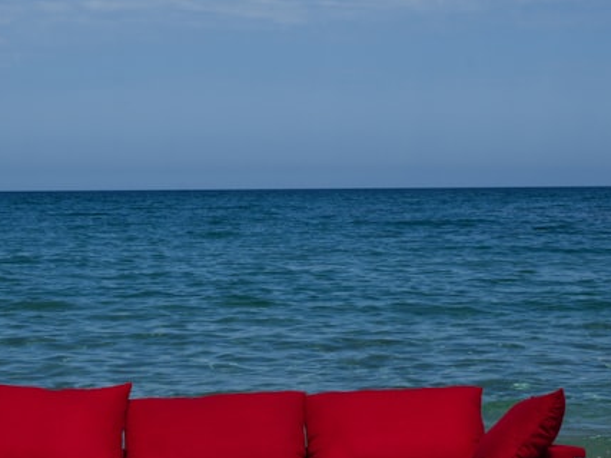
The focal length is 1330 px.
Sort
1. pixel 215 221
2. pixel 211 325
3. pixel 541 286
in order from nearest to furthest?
1. pixel 211 325
2. pixel 541 286
3. pixel 215 221

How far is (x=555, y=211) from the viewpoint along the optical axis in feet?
143

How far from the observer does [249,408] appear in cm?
549

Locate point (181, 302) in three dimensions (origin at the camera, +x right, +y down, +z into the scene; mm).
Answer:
(-1497, 887, 15880)

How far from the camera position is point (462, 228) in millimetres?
32139

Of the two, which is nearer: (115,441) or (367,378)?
(115,441)

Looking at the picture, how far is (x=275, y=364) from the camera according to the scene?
11587 millimetres

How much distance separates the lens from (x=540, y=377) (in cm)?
1098

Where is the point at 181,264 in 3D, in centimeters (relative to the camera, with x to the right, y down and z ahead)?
(-202, 57, 2138)

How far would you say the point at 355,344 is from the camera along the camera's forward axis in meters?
12.7

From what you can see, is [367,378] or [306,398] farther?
[367,378]

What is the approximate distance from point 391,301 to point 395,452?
34.8ft

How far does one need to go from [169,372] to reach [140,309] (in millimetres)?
4167

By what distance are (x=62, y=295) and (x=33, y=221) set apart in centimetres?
2067

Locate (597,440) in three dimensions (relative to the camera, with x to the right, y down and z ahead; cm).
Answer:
(185, 135, 859)

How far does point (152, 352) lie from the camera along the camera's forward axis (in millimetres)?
12232

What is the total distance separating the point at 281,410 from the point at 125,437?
67cm

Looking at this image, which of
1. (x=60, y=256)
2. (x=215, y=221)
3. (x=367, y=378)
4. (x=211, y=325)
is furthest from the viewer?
(x=215, y=221)

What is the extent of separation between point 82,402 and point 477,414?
1633 mm

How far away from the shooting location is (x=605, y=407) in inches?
380

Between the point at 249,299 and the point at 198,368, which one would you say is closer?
the point at 198,368

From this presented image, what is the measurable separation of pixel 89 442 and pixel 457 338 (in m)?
8.10

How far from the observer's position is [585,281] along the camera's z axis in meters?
18.5
